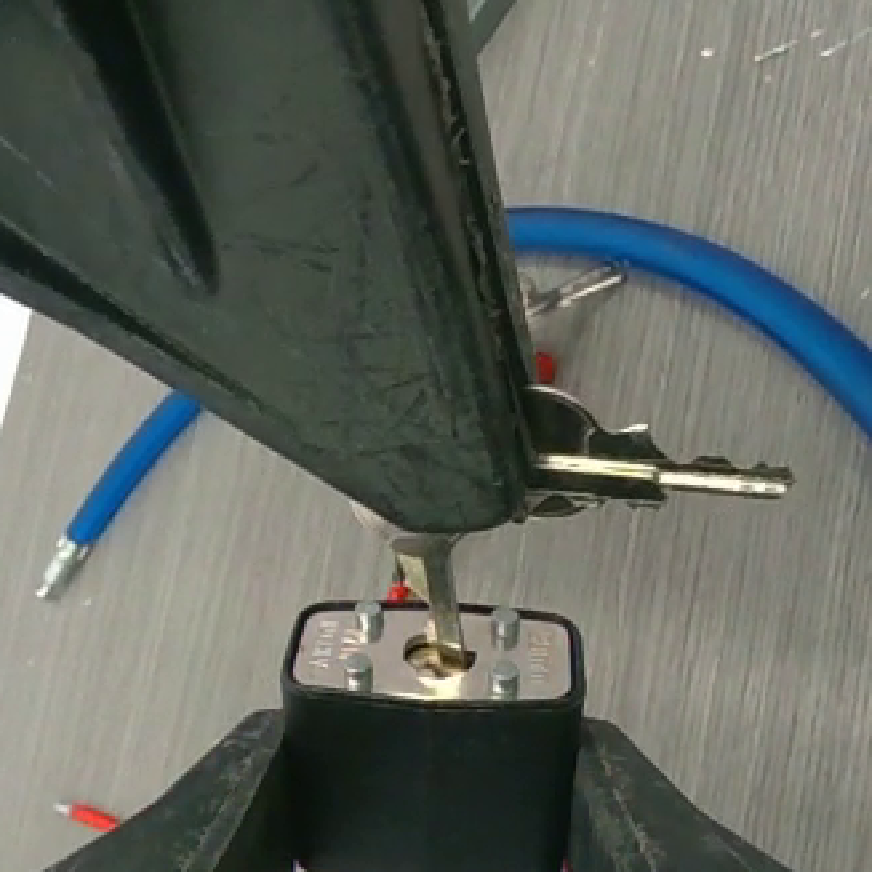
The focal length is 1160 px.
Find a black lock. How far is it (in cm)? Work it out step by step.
Location: (433, 732)
Endpoints: (283, 741), (573, 754)
Size in the image = √((573 − 283)² + (754 − 741)²) = 290 px
True size ≈ 3.2 cm
Depth = focal length × true size ÷ size in the image = 1160 × 3.2 ÷ 290 = 12.8 cm
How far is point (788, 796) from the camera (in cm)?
23.2
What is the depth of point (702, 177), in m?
0.286
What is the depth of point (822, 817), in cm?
22.6
